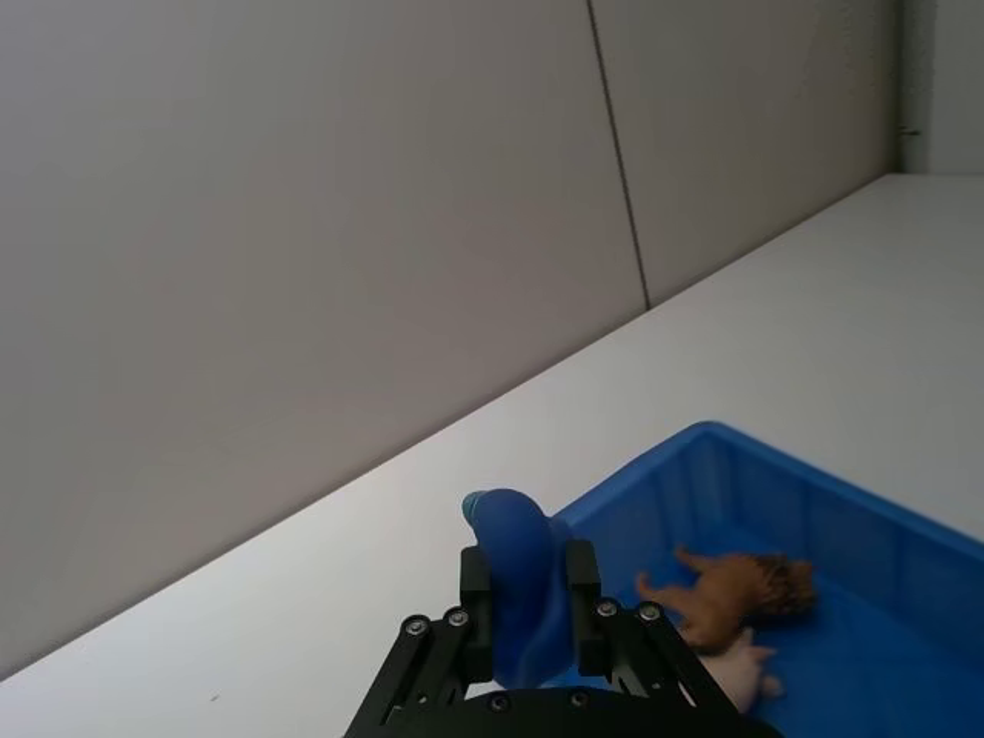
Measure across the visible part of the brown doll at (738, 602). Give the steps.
Real span: about 8.2 cm
Endpoints: (640, 594), (807, 609)
Apparent span = sqrt((807 - 640)^2 + (609 - 594)^2) = 168 px
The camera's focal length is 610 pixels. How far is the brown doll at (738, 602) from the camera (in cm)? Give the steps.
Distance = focal length * real span / apparent span = 610 * 8.2 / 168 = 29.8 cm
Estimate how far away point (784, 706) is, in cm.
27.1
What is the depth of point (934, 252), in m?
0.58
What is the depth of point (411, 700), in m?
0.13
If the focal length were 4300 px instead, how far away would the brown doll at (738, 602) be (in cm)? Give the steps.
Distance = focal length * real span / apparent span = 4300 * 8.2 / 168 = 209.9 cm
